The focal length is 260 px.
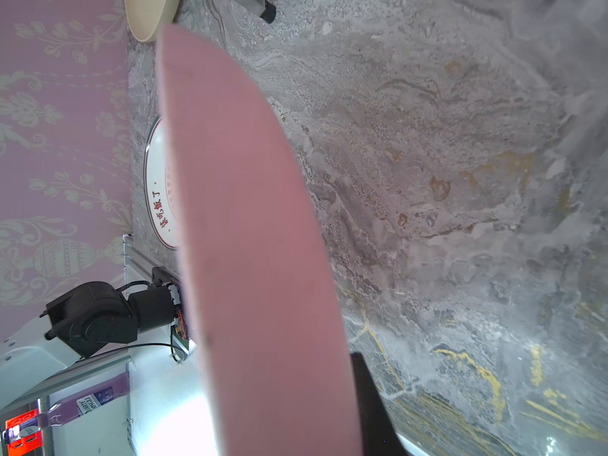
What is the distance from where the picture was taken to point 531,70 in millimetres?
131

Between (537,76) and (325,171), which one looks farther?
(325,171)

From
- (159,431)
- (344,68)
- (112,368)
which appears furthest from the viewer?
(112,368)

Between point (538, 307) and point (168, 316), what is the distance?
48.5 cm

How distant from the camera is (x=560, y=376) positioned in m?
0.134

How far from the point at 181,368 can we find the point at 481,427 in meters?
0.492

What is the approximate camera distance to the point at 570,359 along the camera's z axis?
0.130 m

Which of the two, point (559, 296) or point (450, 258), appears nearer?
point (559, 296)

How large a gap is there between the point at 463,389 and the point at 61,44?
837mm

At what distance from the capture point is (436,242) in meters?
0.174

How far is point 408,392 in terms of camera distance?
0.199 m

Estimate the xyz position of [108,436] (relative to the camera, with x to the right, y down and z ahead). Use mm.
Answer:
(-543, 546, 790)

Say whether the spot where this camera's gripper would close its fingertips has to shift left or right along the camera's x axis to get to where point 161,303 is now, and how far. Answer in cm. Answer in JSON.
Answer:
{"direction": "left", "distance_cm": 23.7}

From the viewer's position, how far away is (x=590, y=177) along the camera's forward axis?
0.118 m

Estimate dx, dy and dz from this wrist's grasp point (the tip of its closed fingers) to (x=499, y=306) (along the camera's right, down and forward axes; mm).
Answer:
(115, -2, 56)

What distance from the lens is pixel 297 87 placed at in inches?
9.91

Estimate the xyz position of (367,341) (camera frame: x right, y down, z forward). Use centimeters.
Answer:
(5.7, 9.2, 22.1)

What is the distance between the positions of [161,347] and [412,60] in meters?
0.635

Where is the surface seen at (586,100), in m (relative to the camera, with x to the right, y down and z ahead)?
(0.146, -0.062, 0.117)

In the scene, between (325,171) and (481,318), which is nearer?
(481,318)

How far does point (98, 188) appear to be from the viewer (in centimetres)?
64.2

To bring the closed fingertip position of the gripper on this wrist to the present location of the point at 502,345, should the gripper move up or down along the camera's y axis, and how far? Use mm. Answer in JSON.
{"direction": "down", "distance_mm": 22}

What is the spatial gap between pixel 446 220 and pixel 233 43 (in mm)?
312

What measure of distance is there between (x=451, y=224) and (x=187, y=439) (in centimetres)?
58.7

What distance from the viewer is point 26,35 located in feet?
1.715

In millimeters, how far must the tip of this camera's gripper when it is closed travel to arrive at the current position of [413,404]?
152

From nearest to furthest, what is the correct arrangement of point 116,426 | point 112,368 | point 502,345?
1. point 502,345
2. point 112,368
3. point 116,426
